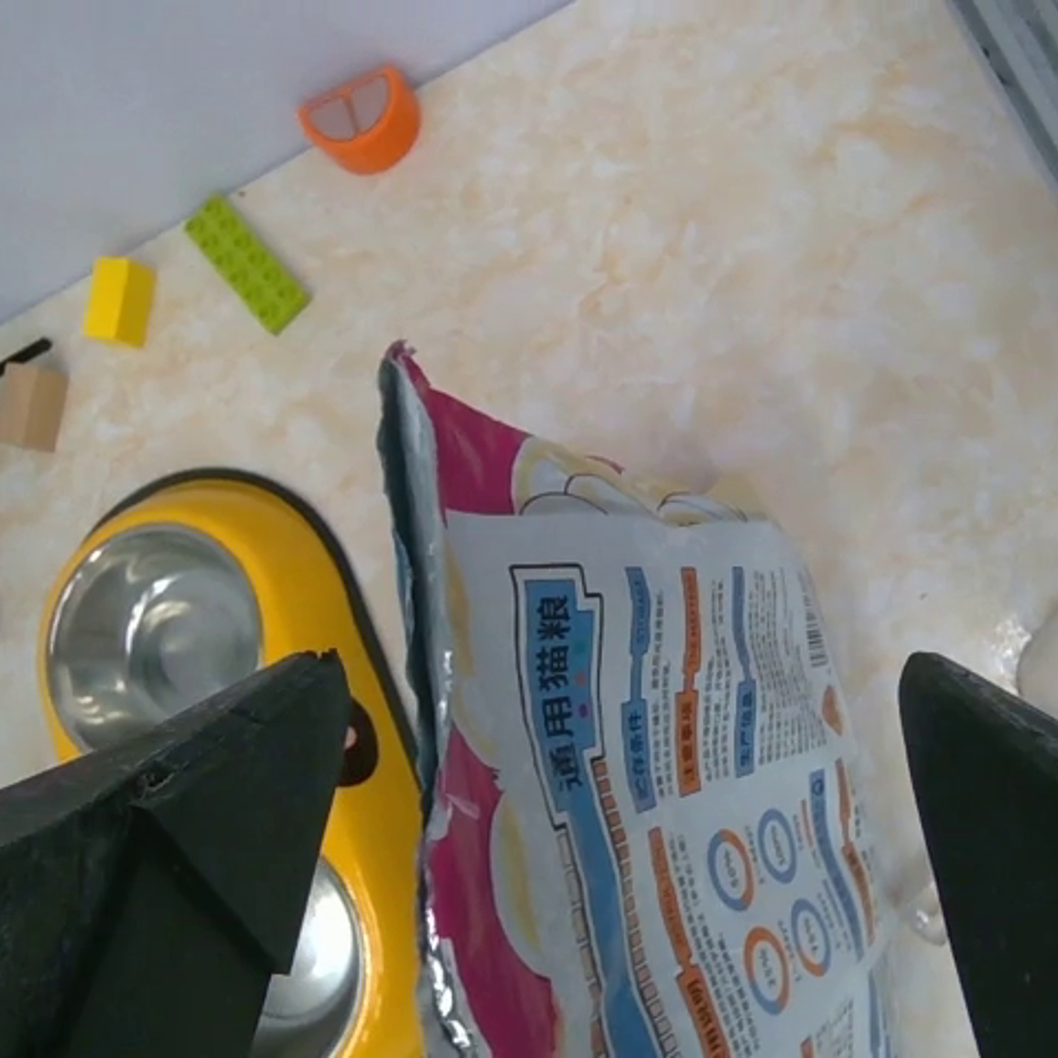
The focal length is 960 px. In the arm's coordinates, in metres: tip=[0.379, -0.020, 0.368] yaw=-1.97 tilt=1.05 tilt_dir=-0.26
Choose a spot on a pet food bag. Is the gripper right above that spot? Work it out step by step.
Pet food bag: pixel (655, 748)
Going straight down, the gripper lands at: (744, 683)
Error right in the image ≈ -0.022 m
Error up in the image ≈ -0.019 m
Image right, in the arm's axes = (cos(yaw), sin(yaw)) = (cos(-1.97), sin(-1.97)) = (-0.389, -0.921)
Image up, in the arm's axes = (-sin(yaw), cos(yaw)) = (0.921, -0.389)
Move = error right · image right + error up · image up = -0.022 · (-0.389, -0.921) + (-0.019) · (0.921, -0.389) = (-0.009, 0.028) m
Target = tip + move = (0.379, -0.020) + (-0.009, 0.028) = (0.370, 0.008) m
Distance to move = √((-0.009)² + 0.028²) = 0.029 m
Lined up (within 0.02 m)? 0.029 ≥ 0.02, so no
